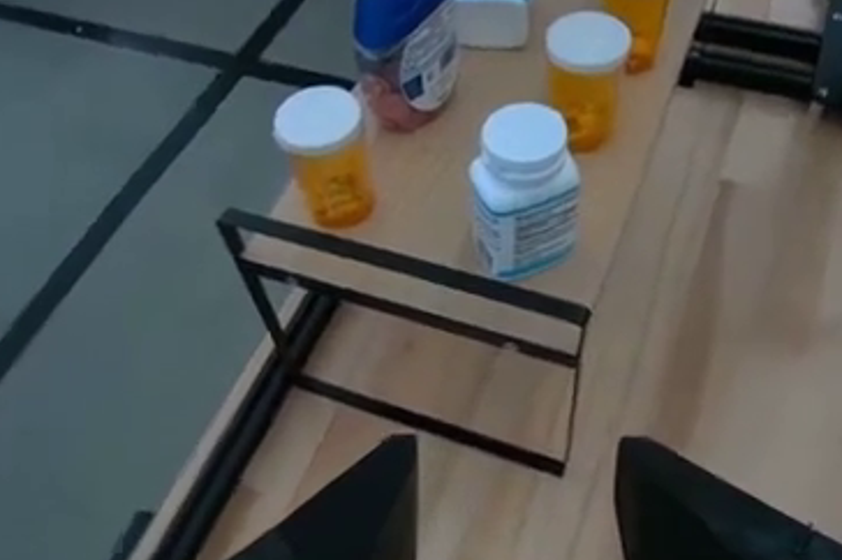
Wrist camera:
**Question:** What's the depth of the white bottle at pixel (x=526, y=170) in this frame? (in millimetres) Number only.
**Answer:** 336

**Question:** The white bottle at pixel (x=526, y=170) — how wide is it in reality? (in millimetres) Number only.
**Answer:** 49

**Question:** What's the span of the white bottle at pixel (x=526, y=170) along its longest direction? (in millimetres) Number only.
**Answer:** 87

